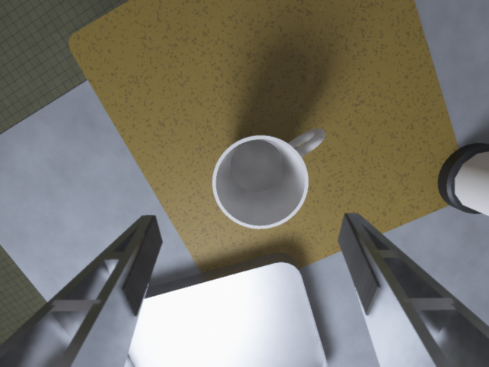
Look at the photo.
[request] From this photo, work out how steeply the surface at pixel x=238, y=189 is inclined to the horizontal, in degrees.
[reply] 82
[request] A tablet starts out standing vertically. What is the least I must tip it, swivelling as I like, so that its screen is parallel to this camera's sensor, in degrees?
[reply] 76
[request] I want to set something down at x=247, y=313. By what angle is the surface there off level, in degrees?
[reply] 0
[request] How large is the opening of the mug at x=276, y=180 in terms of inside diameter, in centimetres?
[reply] 8.5
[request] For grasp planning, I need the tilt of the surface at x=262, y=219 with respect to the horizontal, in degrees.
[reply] 87
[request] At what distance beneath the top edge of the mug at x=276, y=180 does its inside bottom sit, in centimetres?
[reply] 9.5
